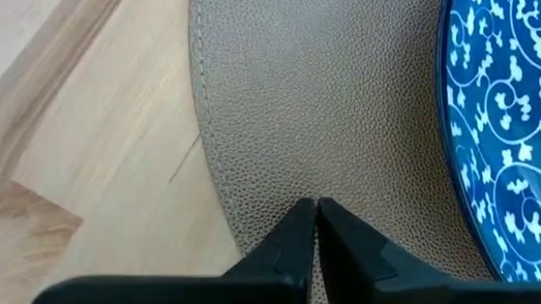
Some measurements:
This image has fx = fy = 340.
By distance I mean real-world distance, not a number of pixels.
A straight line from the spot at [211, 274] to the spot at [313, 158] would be 4.9 cm long.
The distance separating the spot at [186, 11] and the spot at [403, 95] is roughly 8.1 cm.
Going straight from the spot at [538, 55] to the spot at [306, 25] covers 9.0 cm.
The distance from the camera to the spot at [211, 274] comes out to 10.4 cm.
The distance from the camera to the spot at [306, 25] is 11.8 cm.
